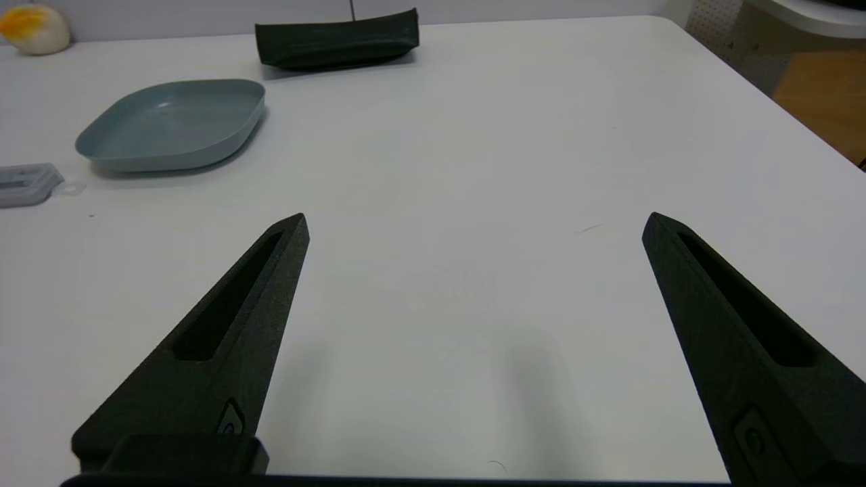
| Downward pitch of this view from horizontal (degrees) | 43° |
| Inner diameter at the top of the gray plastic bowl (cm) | 13.0 centimetres |
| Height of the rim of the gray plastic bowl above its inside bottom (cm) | 2.0 centimetres |
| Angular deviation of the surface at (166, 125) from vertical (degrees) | 82° |
